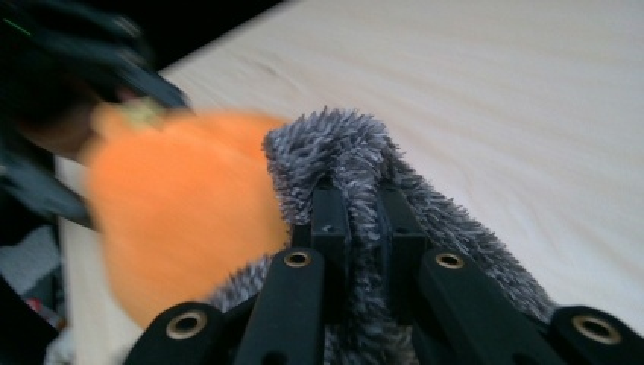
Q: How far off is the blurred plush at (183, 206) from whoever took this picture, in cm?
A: About 11.7 cm from the camera.
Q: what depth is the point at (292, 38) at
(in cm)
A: It's 45.2 cm away.
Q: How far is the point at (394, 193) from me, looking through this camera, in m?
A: Depth: 0.094 m.
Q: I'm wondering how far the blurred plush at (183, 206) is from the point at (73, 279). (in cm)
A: About 19.9 cm apart.
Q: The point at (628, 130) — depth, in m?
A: About 0.198 m.
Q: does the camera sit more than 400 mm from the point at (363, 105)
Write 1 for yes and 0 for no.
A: 0
